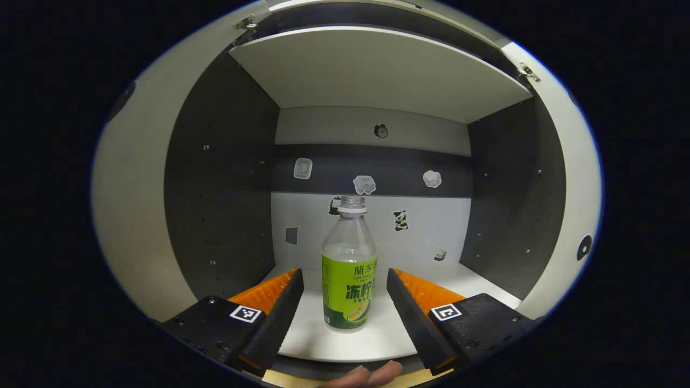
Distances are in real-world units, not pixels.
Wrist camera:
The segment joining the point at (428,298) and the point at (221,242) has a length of 24 centimetres.
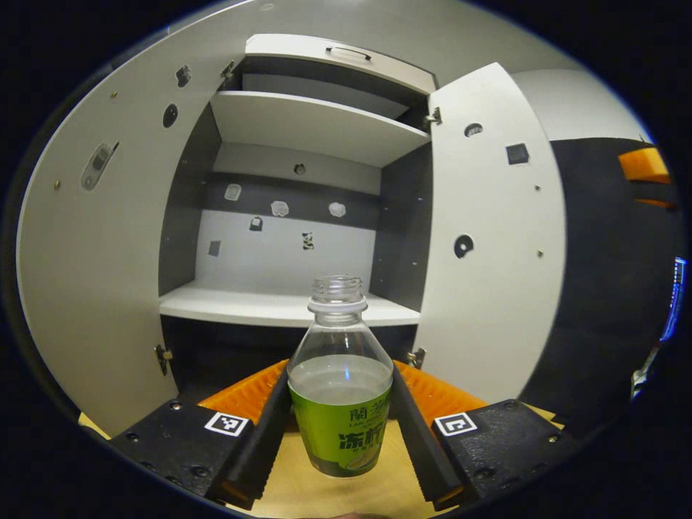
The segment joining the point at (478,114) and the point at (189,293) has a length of 65 centimetres.
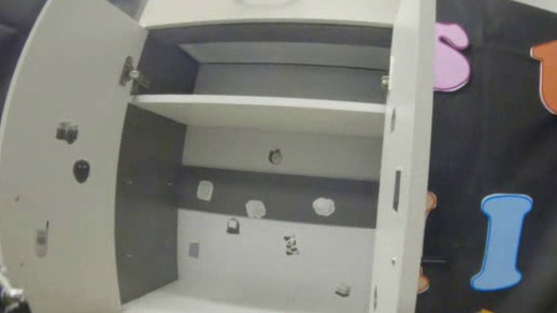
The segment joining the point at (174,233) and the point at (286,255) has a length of 28 centimetres.
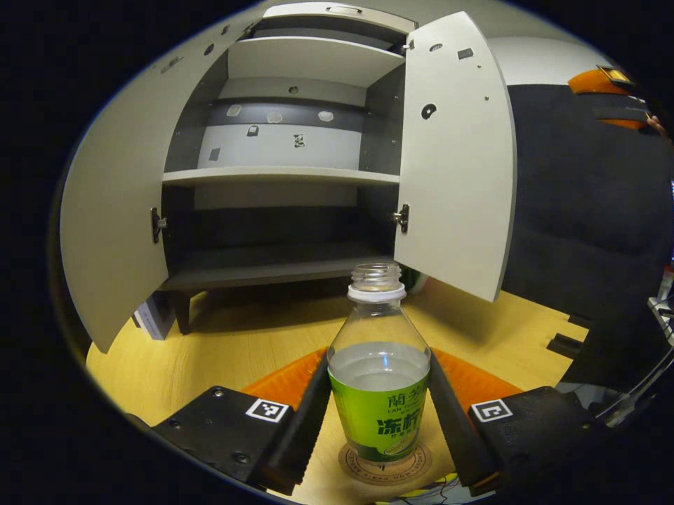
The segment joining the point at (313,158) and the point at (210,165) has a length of 30 centimetres.
